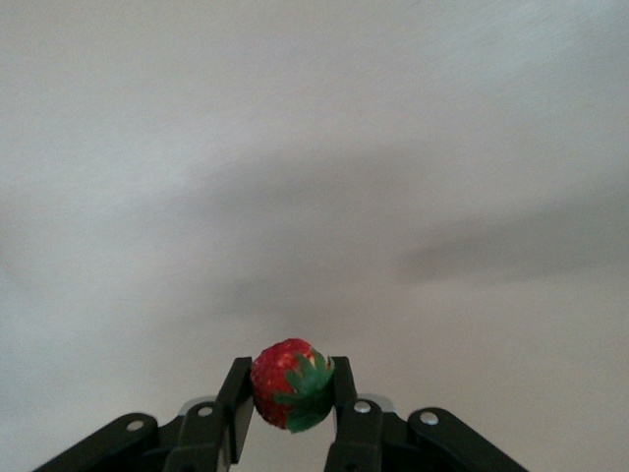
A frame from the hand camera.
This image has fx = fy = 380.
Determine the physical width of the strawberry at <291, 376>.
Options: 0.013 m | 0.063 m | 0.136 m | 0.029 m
0.029 m
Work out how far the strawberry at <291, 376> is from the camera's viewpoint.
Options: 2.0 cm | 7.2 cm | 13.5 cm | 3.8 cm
13.5 cm
